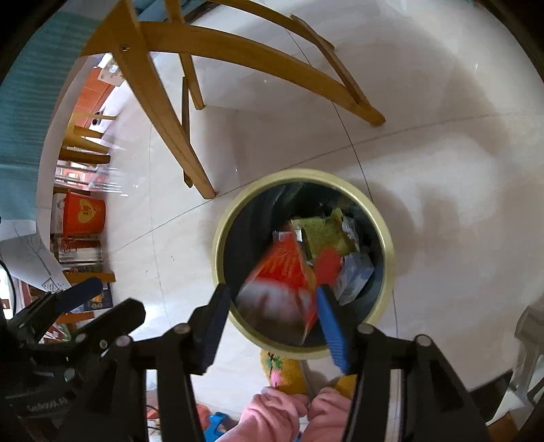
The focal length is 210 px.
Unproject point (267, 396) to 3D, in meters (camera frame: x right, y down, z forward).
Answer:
(-0.012, 0.375, 0.372)

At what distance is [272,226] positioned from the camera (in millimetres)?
361

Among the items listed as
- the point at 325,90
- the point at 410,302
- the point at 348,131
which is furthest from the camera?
the point at 348,131

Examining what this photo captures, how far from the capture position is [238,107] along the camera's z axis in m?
0.568

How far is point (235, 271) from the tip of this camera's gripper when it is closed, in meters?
0.190

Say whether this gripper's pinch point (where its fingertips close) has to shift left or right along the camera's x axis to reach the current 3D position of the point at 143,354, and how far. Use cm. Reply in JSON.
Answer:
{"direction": "left", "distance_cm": 5.8}

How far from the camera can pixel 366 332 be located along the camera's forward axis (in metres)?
0.072

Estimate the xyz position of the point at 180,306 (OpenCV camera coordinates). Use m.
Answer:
(-0.330, 0.260, 0.664)

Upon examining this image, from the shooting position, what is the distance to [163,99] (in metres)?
0.194

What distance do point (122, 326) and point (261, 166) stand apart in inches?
19.86

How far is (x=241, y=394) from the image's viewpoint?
558 millimetres

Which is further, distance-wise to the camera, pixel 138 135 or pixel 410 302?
pixel 138 135

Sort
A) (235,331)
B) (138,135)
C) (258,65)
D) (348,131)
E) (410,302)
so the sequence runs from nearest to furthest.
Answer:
(258,65)
(410,302)
(348,131)
(235,331)
(138,135)

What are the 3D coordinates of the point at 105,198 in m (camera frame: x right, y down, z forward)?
(-1.110, -0.238, 1.039)

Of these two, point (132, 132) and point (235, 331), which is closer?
point (235, 331)

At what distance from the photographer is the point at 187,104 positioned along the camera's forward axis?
0.470 meters

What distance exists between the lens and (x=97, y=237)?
1073 mm

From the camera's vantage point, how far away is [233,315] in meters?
0.271

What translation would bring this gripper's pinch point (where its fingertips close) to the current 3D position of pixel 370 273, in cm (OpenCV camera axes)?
(14.9, 2.5, 16.2)

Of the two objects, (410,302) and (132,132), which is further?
(132,132)

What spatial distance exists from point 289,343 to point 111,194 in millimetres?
1315

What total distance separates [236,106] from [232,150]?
16.1 cm

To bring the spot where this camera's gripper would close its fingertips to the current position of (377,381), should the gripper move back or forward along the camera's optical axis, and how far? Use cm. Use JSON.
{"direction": "back", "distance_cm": 8.1}

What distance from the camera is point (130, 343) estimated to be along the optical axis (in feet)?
0.224

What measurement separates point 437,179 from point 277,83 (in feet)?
1.690

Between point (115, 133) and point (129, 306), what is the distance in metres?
1.677

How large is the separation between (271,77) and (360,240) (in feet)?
1.843
